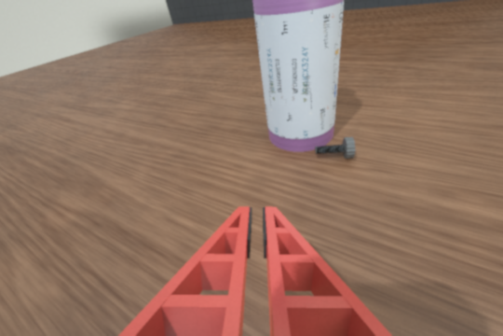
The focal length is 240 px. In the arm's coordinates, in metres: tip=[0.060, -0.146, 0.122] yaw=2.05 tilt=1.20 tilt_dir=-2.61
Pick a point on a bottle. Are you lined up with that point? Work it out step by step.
Bottle: pixel (299, 69)
Spot straight below the gripper: (270, 278)
Error right in the picture ≈ 0.035 m
Error up in the picture ≈ 0.124 m
Picture right, in the arm's axes = (cos(yaw), sin(yaw)) = (cos(2.05), sin(2.05)) = (-0.461, 0.887)
Picture up, in the arm's axes = (-sin(yaw), cos(yaw)) = (-0.887, -0.461)
Move = error right · picture right + error up · picture up = 0.035 · (-0.461, 0.887) + 0.124 · (-0.887, -0.461) = (-0.126, -0.026) m
Target = tip + move = (0.060, -0.146) + (-0.126, -0.026) = (-0.066, -0.172) m
Distance to move = √((-0.126)² + (-0.026)²) = 0.129 m
Lined up (within 0.02 m)? 0.129 ≥ 0.02, so no
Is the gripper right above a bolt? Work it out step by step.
Bolt: pixel (334, 149)
Spot straight below the gripper: (270, 278)
Error right in the picture ≈ 0.062 m
Error up in the picture ≈ 0.107 m
Picture right, in the arm's axes = (cos(yaw), sin(yaw)) = (cos(2.05), sin(2.05)) = (-0.461, 0.887)
Picture up, in the arm's axes = (-sin(yaw), cos(yaw)) = (-0.887, -0.461)
Move = error right · picture right + error up · picture up = 0.062 · (-0.461, 0.887) + 0.107 · (-0.887, -0.461) = (-0.123, 0.006) m
Target = tip + move = (0.060, -0.146) + (-0.123, 0.006) = (-0.063, -0.140) m
Distance to move = √((-0.123)² + 0.006²) = 0.123 m
Lined up (within 0.02 m)? 0.123 ≥ 0.02, so no
